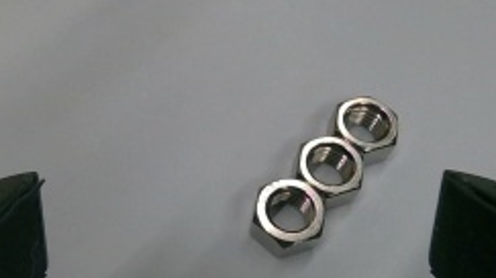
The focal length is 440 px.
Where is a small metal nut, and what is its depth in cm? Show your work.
Pixel: (327, 150)
Edge pixels: (306, 143), (356, 193)
Apparent span = √((356 - 306)² + (193 - 143)²) = 71 px
Physical span ≈ 2.3 cm
Distance = focal length · physical span / apparent span = 440 · 2.3 / 71 = 14.3 cm
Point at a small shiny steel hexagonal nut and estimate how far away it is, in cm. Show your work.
Pixel: (286, 193)
Edge pixels: (287, 180), (287, 254)
Apparent span = 254 - 180 = 74 px
Physical span ≈ 2.3 cm
Distance = focal length · physical span / apparent span = 440 · 2.3 / 74 = 13.7 cm
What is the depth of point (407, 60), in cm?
17.4
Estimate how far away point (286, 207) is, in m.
0.15
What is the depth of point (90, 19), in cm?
18.7
